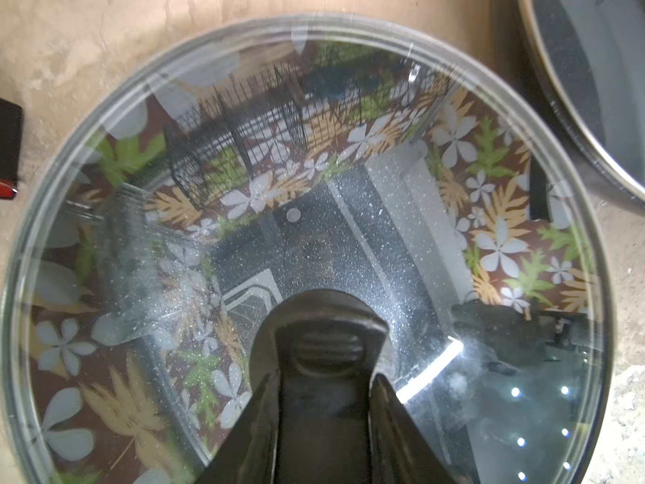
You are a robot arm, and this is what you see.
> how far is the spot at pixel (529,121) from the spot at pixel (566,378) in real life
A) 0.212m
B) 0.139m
B)
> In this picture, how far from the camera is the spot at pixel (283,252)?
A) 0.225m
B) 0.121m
A)
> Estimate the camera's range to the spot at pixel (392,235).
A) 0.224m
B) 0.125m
A)
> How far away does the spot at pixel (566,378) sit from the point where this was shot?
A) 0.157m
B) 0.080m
A)
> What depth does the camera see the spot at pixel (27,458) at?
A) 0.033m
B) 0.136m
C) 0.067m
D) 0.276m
B)
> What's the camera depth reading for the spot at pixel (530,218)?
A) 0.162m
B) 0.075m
A)
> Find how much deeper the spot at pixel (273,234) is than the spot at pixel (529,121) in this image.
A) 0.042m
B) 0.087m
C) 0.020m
B)
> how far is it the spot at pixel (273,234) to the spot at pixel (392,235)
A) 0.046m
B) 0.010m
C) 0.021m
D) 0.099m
D)
